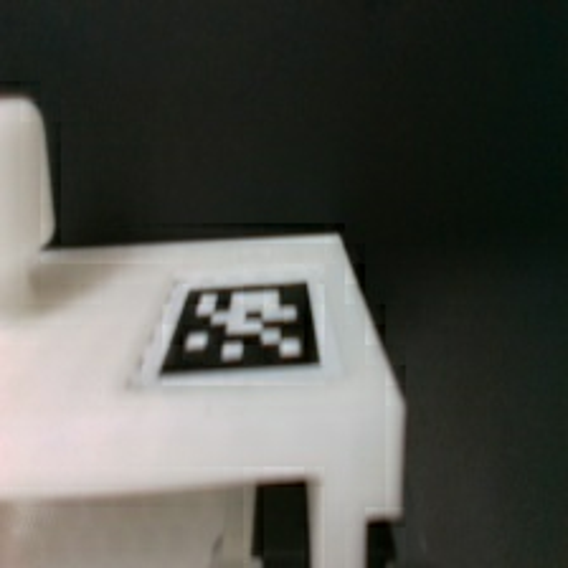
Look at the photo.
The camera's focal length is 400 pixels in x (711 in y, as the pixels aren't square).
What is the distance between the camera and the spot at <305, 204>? 3.4 in.
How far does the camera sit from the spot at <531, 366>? 3.7 in.
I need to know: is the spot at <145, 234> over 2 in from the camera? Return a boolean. True
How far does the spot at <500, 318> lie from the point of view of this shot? 3.6 in.
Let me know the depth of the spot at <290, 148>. 3.3 in.
